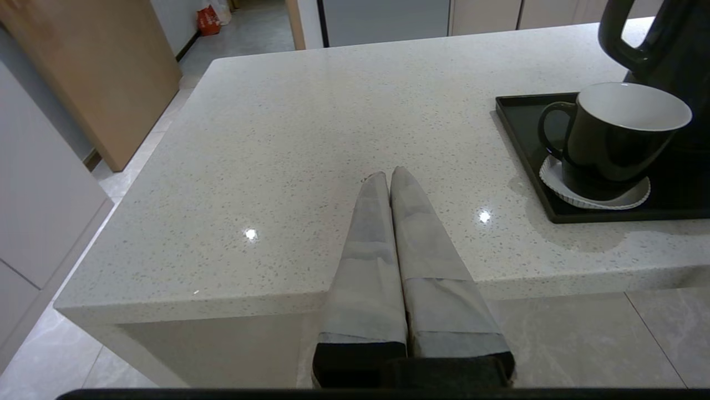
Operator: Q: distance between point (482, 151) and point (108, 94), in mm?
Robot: 2321 mm
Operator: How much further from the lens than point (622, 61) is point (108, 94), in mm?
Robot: 1659 mm
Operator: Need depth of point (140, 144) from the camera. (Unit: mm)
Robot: 2341 mm
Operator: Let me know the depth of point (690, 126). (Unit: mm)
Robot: 393 mm
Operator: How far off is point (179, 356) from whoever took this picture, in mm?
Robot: 453 mm
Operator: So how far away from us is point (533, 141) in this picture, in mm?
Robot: 472 mm
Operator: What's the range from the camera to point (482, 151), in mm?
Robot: 479 mm
